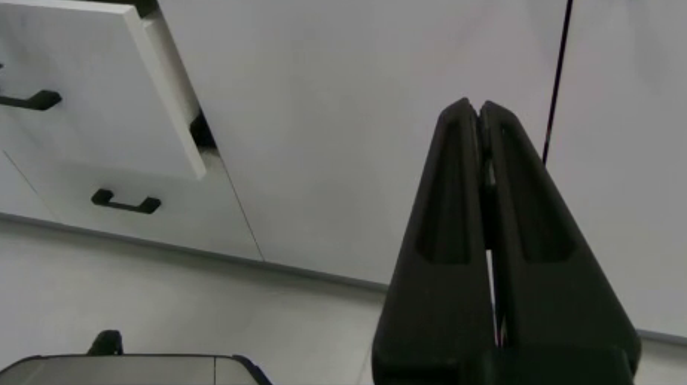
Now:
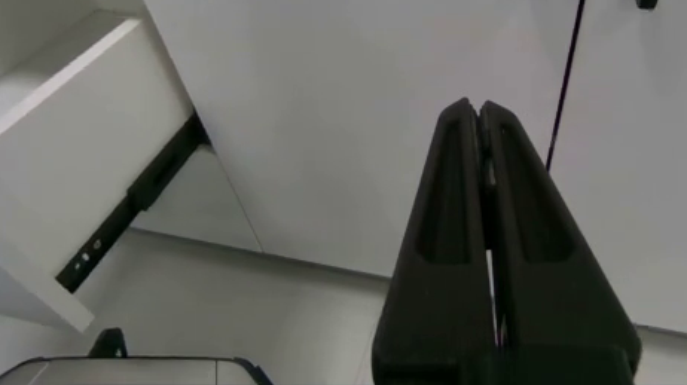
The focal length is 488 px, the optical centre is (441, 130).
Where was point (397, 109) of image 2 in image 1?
[396, 105]
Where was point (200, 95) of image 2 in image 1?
[207, 97]
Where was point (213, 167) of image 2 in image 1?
[217, 170]
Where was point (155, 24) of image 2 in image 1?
[164, 27]
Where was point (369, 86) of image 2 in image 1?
[369, 83]
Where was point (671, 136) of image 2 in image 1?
[663, 126]
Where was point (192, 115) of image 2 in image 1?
[198, 116]
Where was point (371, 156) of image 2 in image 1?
[370, 155]
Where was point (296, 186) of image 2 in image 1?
[297, 189]
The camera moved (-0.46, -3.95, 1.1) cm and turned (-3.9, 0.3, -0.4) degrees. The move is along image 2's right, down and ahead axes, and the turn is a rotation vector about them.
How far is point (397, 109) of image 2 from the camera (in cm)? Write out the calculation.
In image 1: (396, 105)
Lens distortion: small
With the camera's turn undone = (396, 105) rotated by (3.9, -0.3, 0.4) degrees = (393, 71)
Parallax in y = 71 - 109 = -38 px
Pixels from centre = 71 - 130 = -59 px
Depth = (focal length * move down - pixels from centre * move ahead) / parallax = (488 * (-3.95) - (-59) * 1.1) / (-38) = (-1927.6 - (-64.9)) / (-38) = -1862.7 / (-38) = 49.0 cm
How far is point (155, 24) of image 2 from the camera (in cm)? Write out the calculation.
In image 1: (164, 27)
Lens distortion: small
With the camera's turn undone = (164, 27) rotated by (3.9, -0.3, 0.4) degrees = (157, -11)
Parallax in y = -11 - 24 = -35 px
Pixels from centre = -11 - 130 = -141 px
Depth = (focal length * move down - pixels from centre * move ahead) / parallax = (488 * (-3.95) - (-141) * 1.1) / (-35) = (-1927.6 - (-155.1)) / (-35) = -1772.5 / (-35) = 50.6 cm
